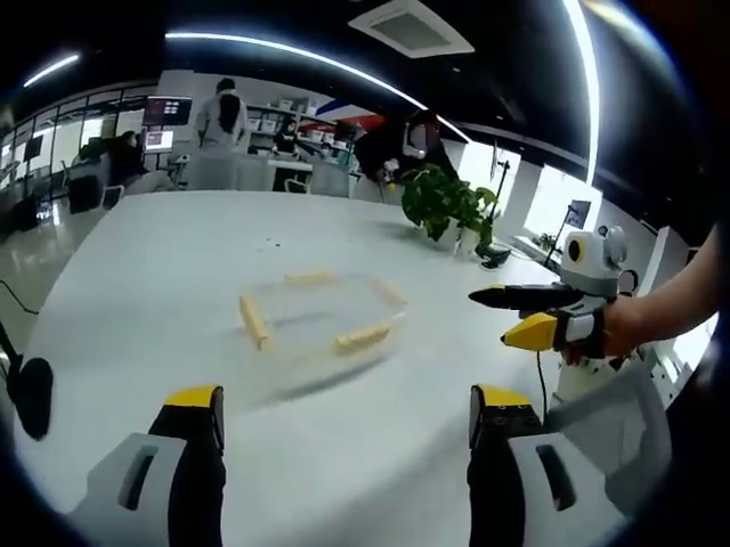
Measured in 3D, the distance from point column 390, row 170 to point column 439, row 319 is 1.3m.
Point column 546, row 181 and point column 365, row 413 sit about 5.6m from each other.
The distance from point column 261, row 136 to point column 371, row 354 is 5.6m.
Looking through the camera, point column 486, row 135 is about 4.3m away.
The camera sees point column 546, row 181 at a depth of 3.6m.
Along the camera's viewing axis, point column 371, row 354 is 0.3m out.
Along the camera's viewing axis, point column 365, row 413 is 0.2m out.
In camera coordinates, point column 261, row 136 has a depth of 4.3m.
